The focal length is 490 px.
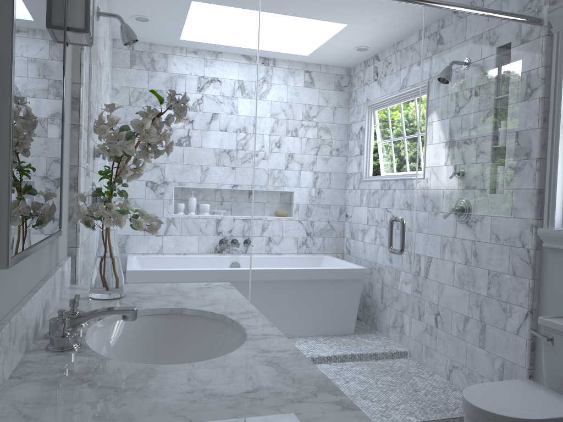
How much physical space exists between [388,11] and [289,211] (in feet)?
9.66

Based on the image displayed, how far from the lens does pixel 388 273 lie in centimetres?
559

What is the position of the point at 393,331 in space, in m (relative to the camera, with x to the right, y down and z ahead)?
(1.23, 1.32, 5.38)

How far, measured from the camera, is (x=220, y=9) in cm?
706

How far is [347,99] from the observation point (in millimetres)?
7141

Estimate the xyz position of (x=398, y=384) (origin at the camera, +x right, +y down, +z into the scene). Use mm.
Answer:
(1103, 1643, 4605)

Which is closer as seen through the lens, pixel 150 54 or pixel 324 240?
pixel 324 240

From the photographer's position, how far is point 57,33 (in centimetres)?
136

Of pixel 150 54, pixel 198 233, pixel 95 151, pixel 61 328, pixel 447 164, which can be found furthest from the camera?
pixel 150 54

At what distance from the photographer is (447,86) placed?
20.2ft

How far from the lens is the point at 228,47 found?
273 inches

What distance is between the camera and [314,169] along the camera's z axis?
21.7ft

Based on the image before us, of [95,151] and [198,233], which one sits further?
[198,233]

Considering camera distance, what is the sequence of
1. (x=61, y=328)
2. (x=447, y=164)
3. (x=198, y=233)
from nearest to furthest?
(x=61, y=328), (x=447, y=164), (x=198, y=233)

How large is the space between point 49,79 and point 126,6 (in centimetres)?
586

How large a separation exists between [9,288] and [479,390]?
6.03 feet

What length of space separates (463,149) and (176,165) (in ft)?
11.7

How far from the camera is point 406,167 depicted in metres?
6.23

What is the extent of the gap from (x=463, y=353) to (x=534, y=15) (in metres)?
3.40

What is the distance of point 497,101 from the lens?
587 centimetres

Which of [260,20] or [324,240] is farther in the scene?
[260,20]

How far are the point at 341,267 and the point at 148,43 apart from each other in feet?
13.7

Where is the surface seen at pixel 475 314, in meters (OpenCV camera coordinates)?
(1.97, 1.05, 4.95)
